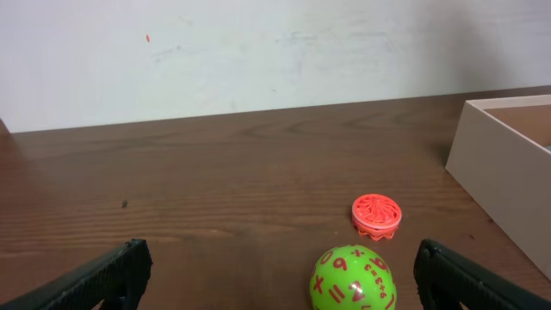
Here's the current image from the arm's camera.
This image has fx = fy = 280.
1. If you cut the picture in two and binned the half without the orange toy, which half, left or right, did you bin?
left
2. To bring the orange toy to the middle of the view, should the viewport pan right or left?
right
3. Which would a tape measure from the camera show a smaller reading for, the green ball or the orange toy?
the green ball
